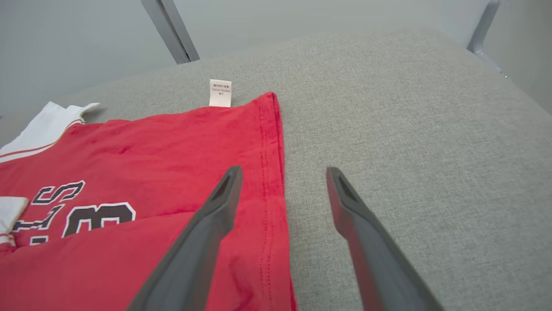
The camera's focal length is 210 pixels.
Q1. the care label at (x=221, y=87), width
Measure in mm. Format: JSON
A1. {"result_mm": 25}

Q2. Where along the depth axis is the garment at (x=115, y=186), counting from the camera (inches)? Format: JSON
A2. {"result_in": 8.3}

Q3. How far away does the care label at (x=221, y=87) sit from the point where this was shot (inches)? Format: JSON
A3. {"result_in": 9.9}

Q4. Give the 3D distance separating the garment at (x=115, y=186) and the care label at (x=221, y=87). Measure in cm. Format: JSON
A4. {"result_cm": 15.4}

